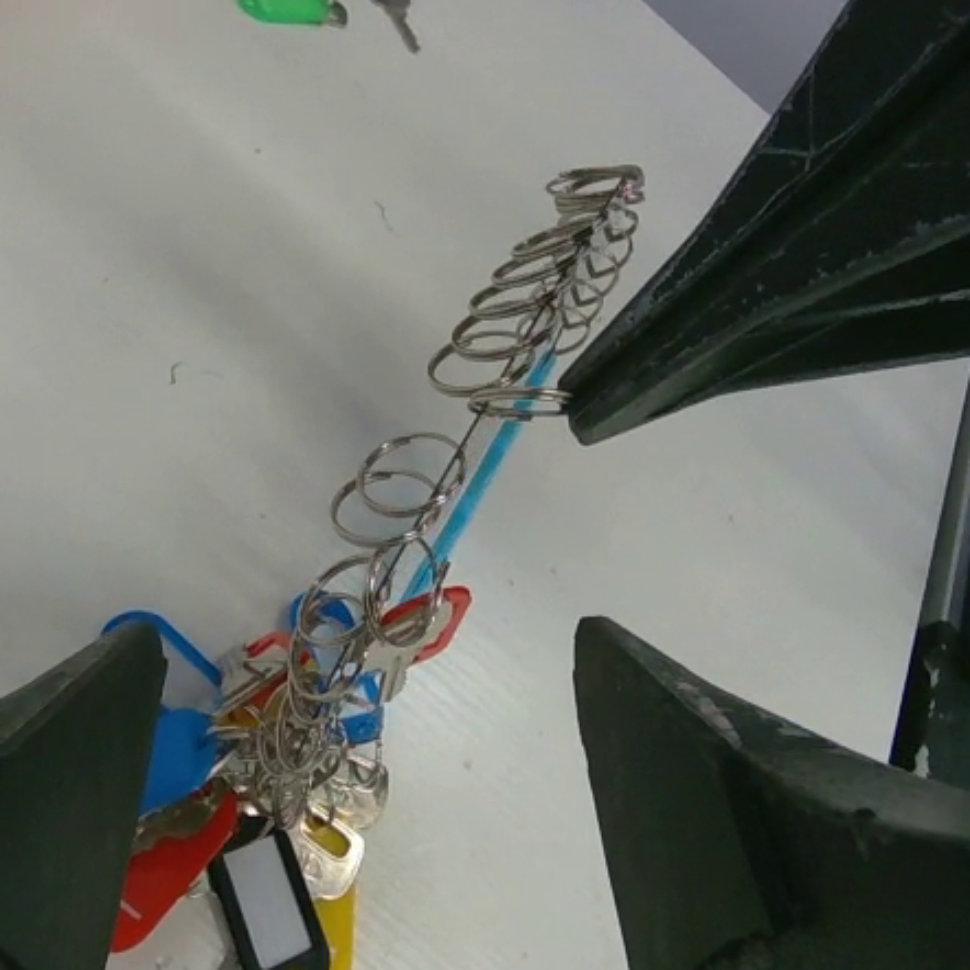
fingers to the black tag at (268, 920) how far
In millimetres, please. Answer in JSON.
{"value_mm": 108}
